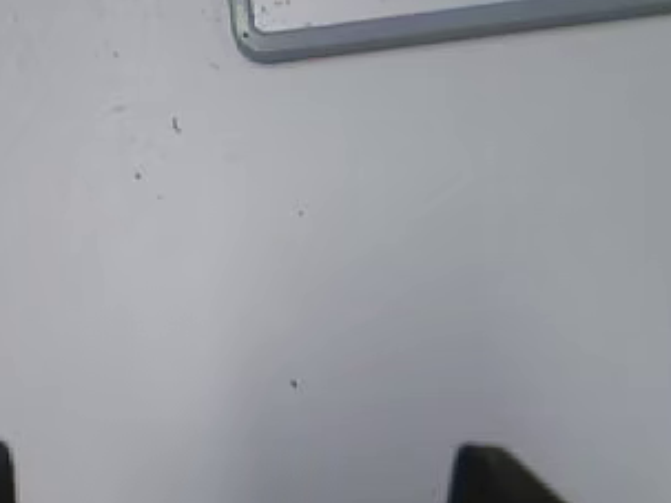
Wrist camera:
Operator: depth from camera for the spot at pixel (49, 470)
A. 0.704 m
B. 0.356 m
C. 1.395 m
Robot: B
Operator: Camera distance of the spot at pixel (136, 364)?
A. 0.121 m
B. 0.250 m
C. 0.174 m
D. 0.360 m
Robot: D
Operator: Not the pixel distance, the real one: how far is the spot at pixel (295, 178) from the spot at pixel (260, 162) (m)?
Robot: 0.013 m.
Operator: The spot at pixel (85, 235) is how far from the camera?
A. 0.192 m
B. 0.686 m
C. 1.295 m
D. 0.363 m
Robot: D
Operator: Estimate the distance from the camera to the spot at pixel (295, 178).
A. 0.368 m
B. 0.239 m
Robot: A
